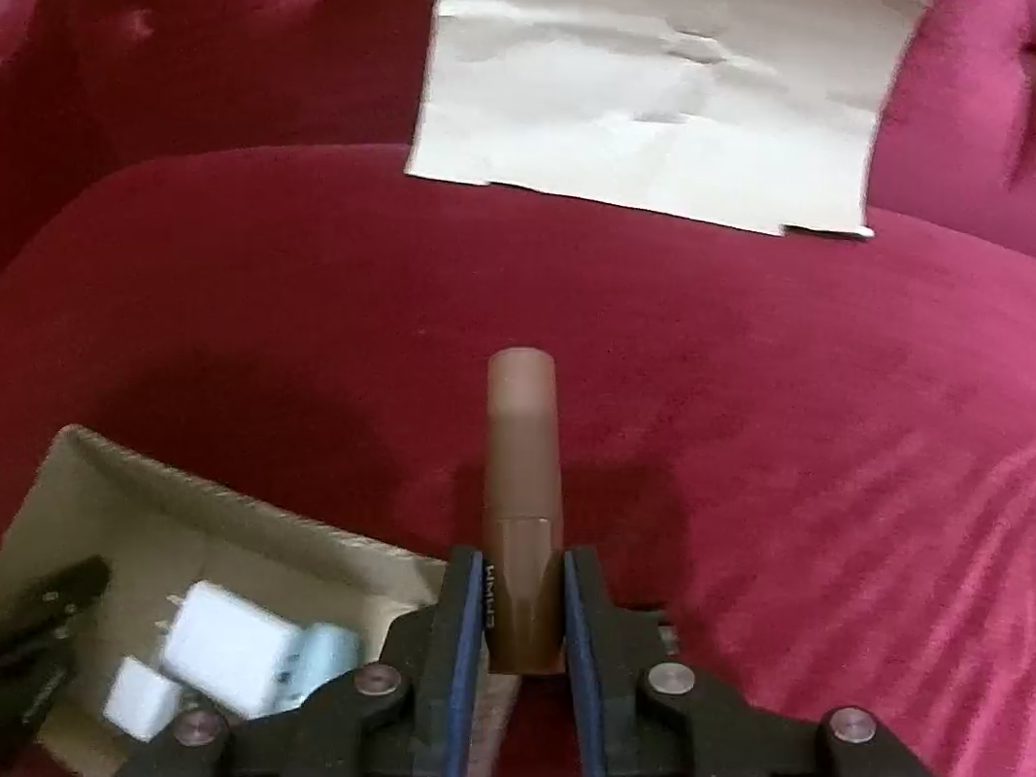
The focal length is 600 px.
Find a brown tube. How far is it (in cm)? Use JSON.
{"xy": [525, 475], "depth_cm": 13.1}
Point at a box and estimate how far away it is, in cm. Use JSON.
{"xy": [224, 514], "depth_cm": 20.9}
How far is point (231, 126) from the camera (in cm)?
44.0
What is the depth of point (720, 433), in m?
0.271
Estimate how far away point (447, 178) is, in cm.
37.9
